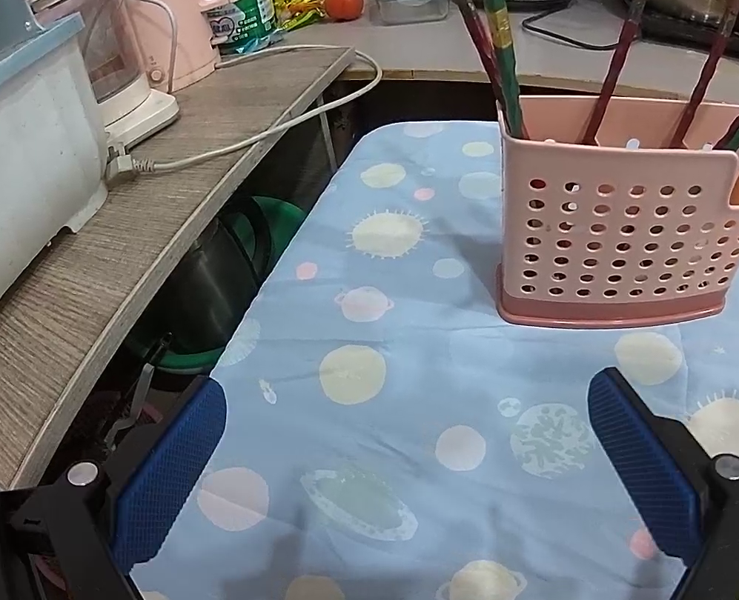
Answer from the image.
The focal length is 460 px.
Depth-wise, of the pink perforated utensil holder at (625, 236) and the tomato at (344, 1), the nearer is the pink perforated utensil holder.
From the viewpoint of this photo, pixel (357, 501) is 0.251 m away.
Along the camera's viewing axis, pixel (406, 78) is 0.559 m out.
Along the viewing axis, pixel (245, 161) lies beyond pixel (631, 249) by 0.159 m.
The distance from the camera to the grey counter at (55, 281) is 0.323 m.
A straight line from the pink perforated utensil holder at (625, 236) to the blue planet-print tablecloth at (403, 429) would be 0.178 m long.
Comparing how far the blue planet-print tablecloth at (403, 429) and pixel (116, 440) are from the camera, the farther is pixel (116, 440).
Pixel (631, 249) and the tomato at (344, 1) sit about 0.737 m from each other.
